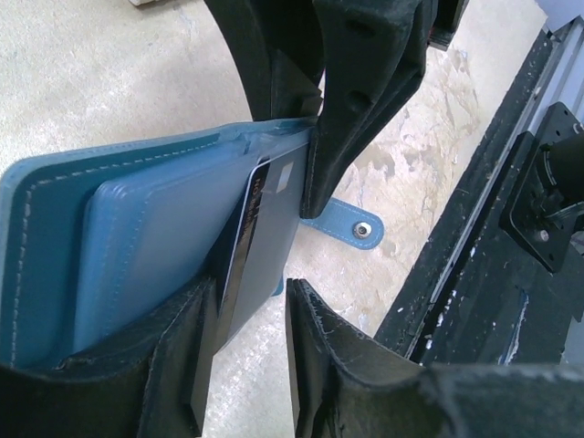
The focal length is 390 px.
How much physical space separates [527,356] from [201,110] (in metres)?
0.296

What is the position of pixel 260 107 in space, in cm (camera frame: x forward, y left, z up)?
(14.7, 1.2, 4.2)

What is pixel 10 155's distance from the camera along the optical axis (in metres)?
0.180

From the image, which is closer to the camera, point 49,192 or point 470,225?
point 49,192

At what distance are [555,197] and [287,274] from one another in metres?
0.280

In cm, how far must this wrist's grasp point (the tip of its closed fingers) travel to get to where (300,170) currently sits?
5.0

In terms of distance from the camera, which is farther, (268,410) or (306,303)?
(268,410)

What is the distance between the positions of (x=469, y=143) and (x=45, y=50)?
0.332 metres

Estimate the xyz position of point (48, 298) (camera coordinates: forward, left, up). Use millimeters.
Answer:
(79, 51, -17)

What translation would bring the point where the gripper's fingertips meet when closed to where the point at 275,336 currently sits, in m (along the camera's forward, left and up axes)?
(0.073, -0.006, -0.041)

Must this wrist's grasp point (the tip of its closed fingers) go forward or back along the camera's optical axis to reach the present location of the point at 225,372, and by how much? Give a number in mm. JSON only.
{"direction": "forward", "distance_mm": 55}

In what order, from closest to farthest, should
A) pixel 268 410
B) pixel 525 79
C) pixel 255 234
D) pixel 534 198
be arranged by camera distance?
pixel 255 234
pixel 268 410
pixel 534 198
pixel 525 79

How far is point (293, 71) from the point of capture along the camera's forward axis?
0.449ft

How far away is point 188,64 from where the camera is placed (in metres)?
0.242

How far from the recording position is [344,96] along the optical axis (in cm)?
12.4

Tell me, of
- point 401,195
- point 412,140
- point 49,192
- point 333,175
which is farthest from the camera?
point 412,140

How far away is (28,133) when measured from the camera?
0.614ft

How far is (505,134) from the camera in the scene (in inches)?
15.55

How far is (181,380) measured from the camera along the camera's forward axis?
96mm

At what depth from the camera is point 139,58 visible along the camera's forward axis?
227 millimetres

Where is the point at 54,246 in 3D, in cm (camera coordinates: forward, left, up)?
(7.5, 4.7, -0.6)

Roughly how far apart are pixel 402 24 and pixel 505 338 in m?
0.286

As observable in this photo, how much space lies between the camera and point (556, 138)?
41.0 cm

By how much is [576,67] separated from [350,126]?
0.520 meters

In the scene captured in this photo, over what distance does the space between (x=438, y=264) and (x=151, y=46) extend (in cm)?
24.8

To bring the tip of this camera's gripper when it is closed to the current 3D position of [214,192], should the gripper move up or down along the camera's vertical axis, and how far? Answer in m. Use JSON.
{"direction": "up", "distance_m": 0.032}
